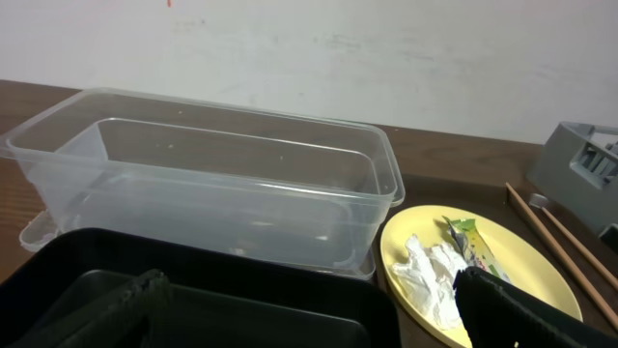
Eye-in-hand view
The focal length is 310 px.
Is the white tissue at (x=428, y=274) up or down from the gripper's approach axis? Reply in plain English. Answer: For pointing at the white tissue at (x=428, y=274), the required vertical shift in the gripper's own frame is down.
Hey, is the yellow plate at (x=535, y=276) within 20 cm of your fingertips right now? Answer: No.
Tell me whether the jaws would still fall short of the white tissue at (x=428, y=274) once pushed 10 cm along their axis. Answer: Yes.
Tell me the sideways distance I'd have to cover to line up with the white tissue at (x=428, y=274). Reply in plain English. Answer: Roughly 10.4 cm to the right.
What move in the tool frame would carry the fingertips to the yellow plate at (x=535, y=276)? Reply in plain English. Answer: You'd move 23.4 cm to the right, 16.5 cm down and 17.3 cm forward.
